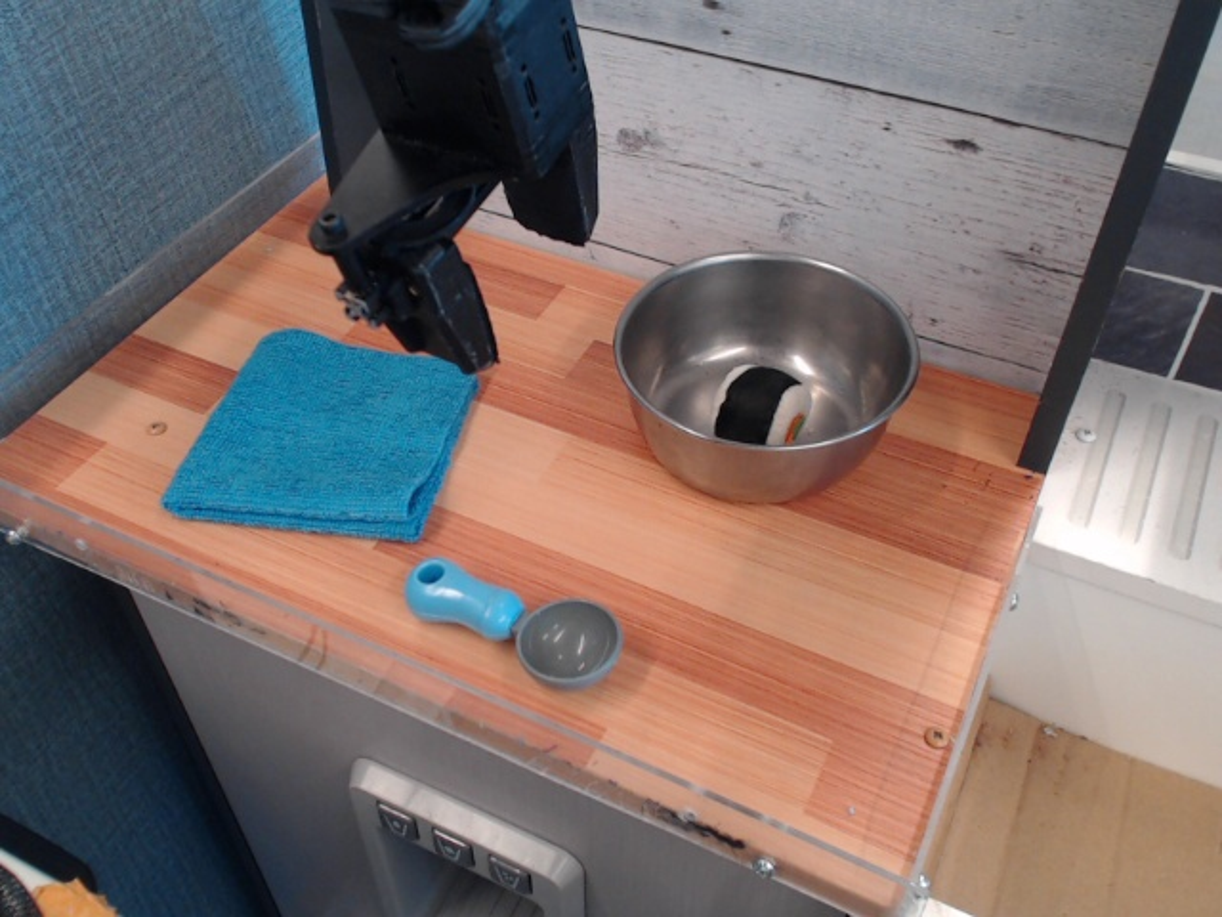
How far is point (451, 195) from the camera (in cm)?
29.1
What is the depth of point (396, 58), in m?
0.257
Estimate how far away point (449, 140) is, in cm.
27.1
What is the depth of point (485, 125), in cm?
25.9
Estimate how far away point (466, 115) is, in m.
0.260
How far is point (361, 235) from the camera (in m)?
0.262
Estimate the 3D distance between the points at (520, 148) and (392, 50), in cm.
3.5
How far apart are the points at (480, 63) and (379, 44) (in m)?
0.028
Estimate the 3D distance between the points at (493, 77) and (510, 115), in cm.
1.0
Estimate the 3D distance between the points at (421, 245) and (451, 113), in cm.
3.2
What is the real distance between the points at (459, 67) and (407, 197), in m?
0.032
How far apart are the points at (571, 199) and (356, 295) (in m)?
0.082
